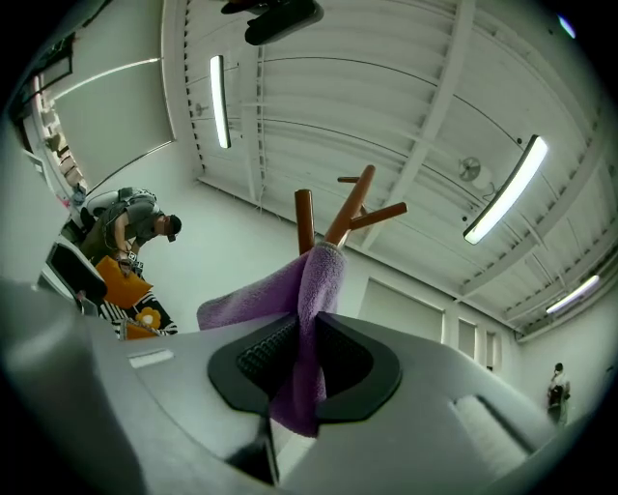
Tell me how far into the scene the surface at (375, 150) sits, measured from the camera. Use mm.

1204 millimetres

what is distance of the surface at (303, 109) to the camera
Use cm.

119.9 centimetres

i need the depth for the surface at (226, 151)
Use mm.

2017 millimetres

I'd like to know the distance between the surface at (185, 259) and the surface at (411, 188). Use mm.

2842 millimetres

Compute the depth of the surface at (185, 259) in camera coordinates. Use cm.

161.9 centimetres

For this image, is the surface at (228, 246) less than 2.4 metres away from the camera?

yep

